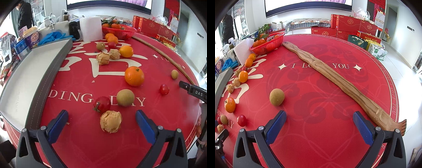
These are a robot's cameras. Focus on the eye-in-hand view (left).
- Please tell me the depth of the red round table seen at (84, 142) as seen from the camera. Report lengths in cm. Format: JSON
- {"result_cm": 8.9}
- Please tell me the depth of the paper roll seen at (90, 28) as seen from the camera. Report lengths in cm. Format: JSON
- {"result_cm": 22.0}
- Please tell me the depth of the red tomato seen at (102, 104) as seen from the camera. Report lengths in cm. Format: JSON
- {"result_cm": 10.3}
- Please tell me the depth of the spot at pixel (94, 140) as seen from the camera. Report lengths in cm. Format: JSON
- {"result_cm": 9.0}
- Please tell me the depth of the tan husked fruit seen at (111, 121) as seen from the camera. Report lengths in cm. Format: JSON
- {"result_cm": 8.6}
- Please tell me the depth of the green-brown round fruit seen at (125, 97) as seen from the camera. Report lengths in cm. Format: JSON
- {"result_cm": 10.6}
